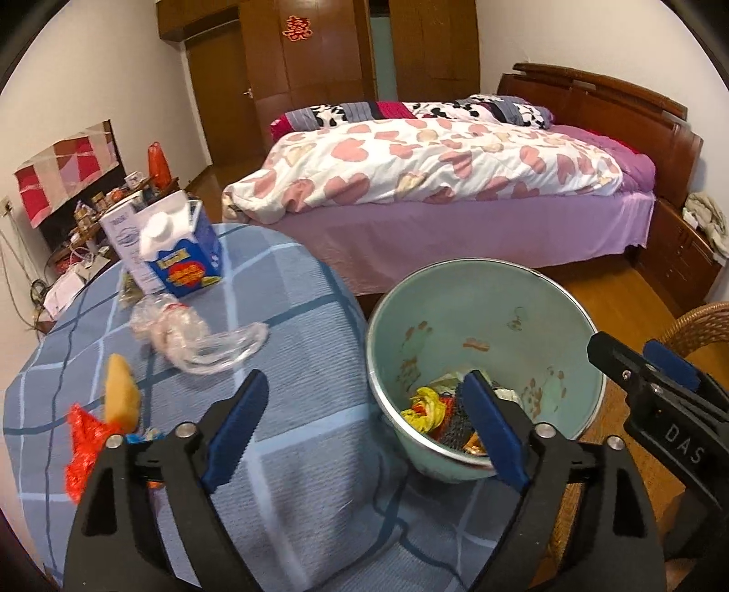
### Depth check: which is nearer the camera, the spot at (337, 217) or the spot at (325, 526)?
the spot at (325, 526)

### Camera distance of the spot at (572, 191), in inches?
28.8 inches

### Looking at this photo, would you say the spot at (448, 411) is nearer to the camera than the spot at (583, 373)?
no

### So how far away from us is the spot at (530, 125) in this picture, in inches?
50.4 inches

